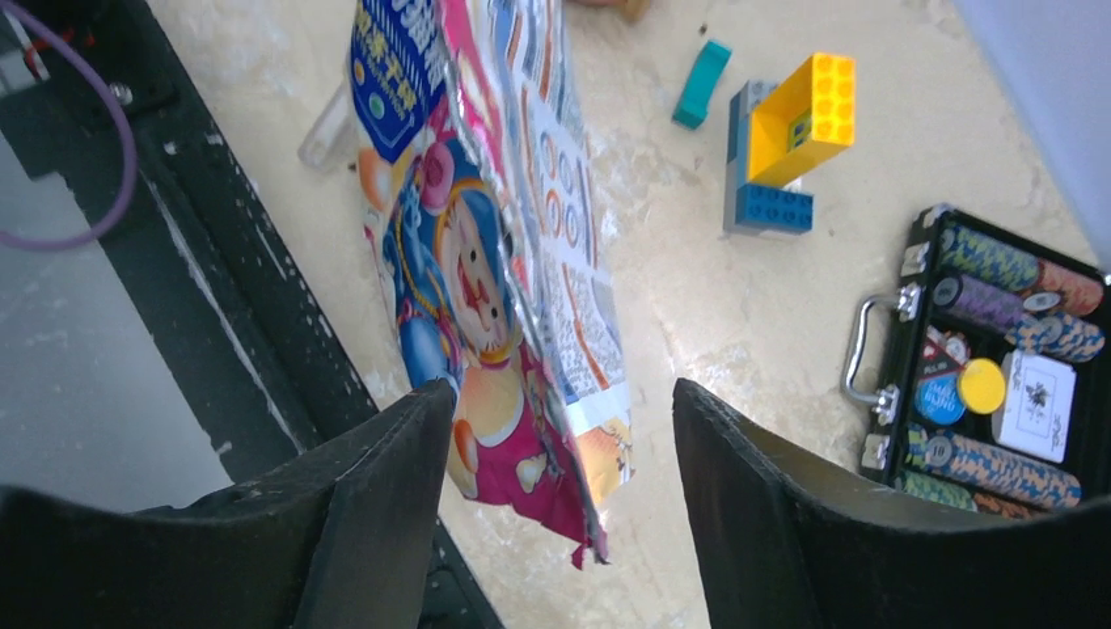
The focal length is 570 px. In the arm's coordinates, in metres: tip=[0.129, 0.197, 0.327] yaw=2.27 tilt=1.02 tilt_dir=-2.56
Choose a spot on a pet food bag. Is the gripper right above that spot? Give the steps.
Pet food bag: at (549, 426)
Spot straight below the gripper: (520, 428)
Offset right in the image ≈ 0.008 m
Offset up in the image ≈ 0.000 m
Image right, in the arm's axes = (cos(yaw), sin(yaw)) = (cos(2.27), sin(2.27)) = (-0.644, 0.765)
Image up, in the arm's axes = (-sin(yaw), cos(yaw)) = (-0.765, -0.644)
Move = offset right × image right + offset up × image up = 0.008 × (-0.644, 0.765) + 0.000 × (-0.765, -0.644) = (-0.005, 0.006) m
Goal = tip + move = (0.129, 0.197) + (-0.005, 0.006) = (0.124, 0.203) m
Length of the move = √((-0.005)² + 0.006²) = 0.008 m
Lined up (within 0.02 m)? 0.008 < 0.02, so yes
